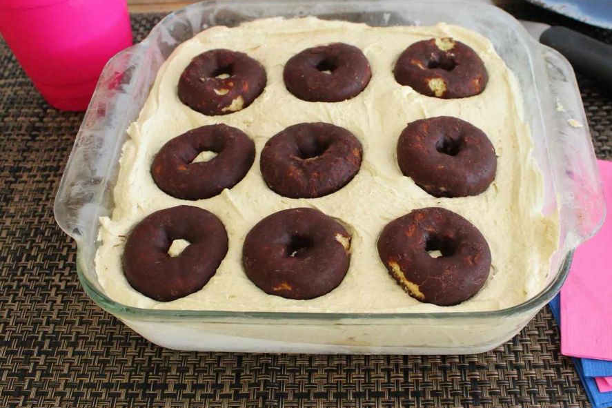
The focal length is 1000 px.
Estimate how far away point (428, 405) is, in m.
0.461
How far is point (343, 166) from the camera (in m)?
0.496
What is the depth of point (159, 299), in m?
0.459
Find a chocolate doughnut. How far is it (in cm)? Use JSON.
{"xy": [435, 256], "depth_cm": 47.5}
